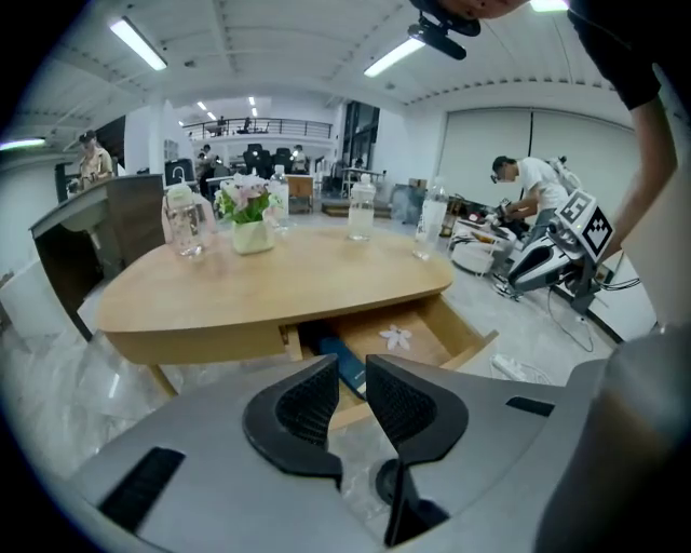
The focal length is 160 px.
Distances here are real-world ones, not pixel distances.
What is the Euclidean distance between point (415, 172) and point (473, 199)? Close to 146.3 centimetres.
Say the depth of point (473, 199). Somewhere near 241.1 centimetres.
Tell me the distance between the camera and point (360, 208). About 46.9 centimetres from the camera.
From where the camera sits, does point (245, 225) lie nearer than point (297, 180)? yes
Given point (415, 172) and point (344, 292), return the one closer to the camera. Point (344, 292) is nearer.
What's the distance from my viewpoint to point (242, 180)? Close to 30.4 centimetres.
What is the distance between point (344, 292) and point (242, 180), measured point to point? Somewhere around 34.2 centimetres.
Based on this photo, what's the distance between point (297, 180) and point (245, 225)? 294.2 centimetres
